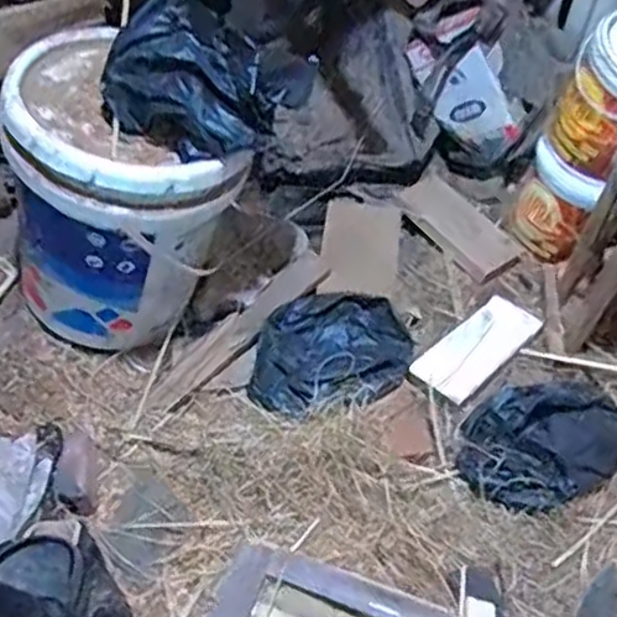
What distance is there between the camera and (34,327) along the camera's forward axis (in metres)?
1.159

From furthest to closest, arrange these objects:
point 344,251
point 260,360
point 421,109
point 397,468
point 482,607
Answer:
point 421,109 → point 344,251 → point 260,360 → point 397,468 → point 482,607

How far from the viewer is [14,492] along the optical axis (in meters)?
0.921

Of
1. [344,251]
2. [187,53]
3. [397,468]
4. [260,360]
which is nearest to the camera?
[187,53]

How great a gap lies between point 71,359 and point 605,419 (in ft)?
2.441

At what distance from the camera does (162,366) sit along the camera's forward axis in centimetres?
113.0

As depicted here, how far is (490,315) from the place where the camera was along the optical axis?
1.246 metres

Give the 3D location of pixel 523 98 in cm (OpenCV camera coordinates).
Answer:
(38.1, -37.2, 145.6)

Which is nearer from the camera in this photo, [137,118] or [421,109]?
[137,118]

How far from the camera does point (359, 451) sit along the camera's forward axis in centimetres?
100.2

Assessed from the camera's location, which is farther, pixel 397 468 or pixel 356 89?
pixel 356 89

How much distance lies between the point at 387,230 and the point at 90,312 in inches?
21.44

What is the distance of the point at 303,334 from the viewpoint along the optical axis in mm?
1161

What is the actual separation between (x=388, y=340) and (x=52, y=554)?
0.549 metres

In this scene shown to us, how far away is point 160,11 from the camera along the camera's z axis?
0.905m

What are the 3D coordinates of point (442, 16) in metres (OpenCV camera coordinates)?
(0.235, -0.516, 1.455)

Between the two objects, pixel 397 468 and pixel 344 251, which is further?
pixel 344 251

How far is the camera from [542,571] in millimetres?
987

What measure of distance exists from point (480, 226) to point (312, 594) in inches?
37.98

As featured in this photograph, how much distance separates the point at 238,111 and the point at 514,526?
62.5cm

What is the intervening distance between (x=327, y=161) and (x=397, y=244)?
0.206 m

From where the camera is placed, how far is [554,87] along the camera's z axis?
152.1 cm

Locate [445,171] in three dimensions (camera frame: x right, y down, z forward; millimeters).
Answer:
(254, -254, 1508)
